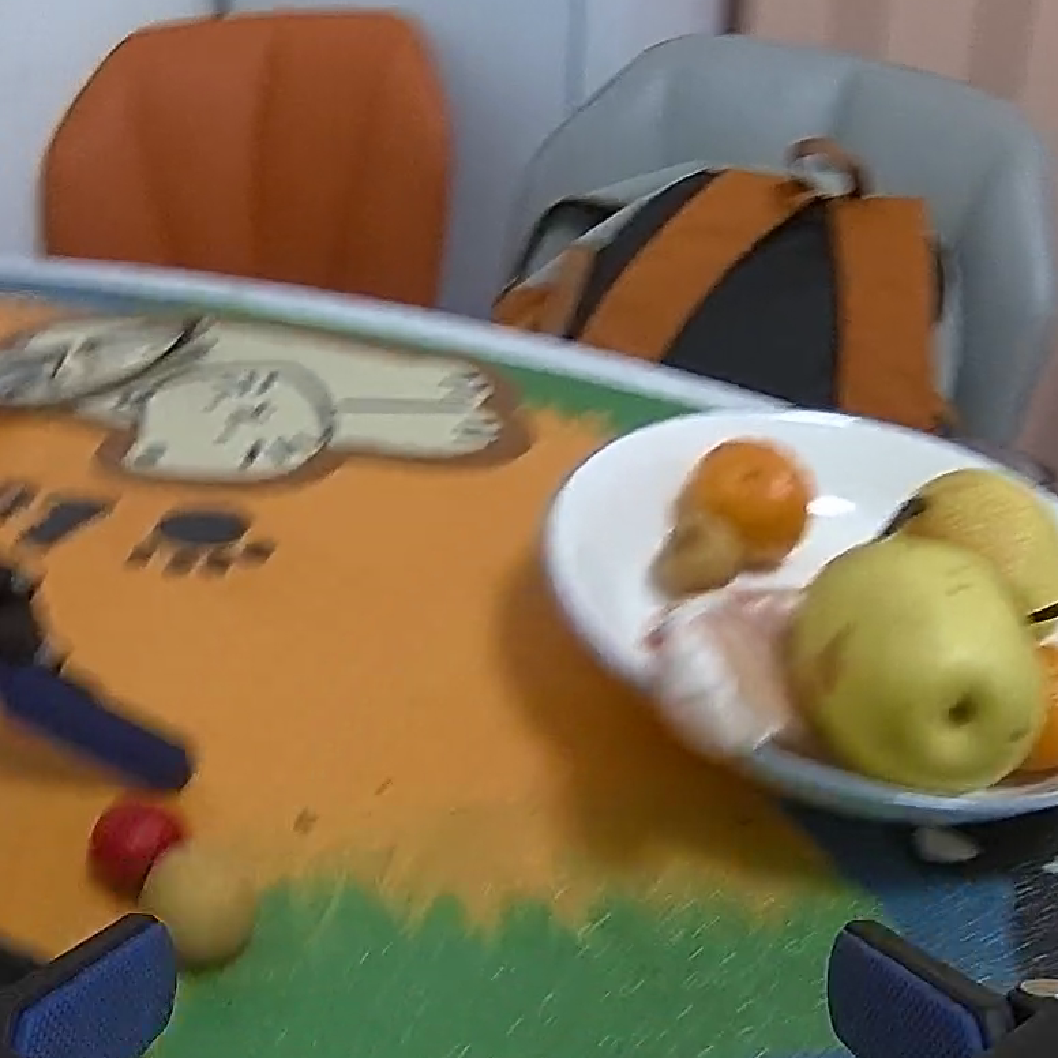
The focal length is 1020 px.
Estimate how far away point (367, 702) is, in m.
0.298
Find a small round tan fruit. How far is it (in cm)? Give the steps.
Position in the image: (199, 897)
Edge pixels: (164, 853), (237, 955)
Size in pixels = √((237 - 164)² + (955 - 853)²) = 125 px
Real size ≈ 2.8 cm
Depth = focal length × real size / size in pixels = 1020 × 2.8 / 125 = 22.8 cm
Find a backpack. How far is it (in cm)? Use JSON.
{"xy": [806, 288], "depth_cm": 66.7}
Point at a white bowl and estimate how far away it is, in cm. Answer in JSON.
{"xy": [608, 521], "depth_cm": 32.4}
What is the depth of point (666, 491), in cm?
34.7
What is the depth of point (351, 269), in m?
1.054
